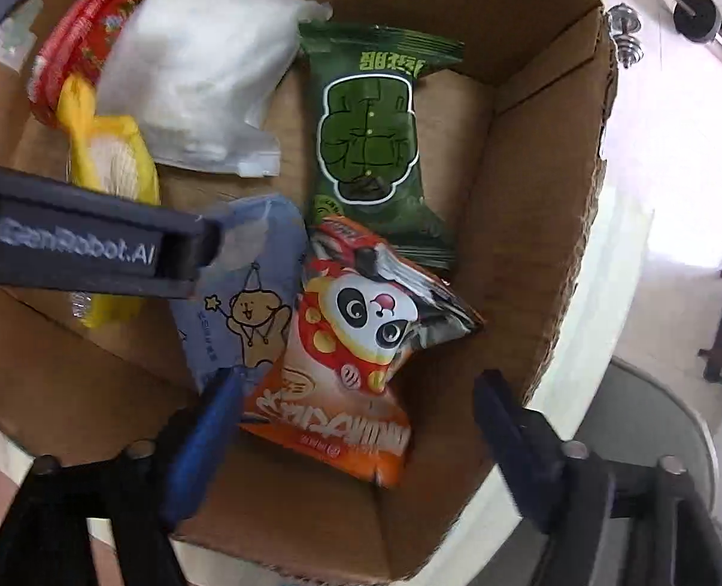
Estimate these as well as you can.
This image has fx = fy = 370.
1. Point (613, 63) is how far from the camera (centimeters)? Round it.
9
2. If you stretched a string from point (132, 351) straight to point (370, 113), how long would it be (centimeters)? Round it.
19
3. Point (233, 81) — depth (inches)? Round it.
5
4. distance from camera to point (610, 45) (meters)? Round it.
0.09
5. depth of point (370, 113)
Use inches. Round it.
6
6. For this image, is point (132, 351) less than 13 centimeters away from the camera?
No
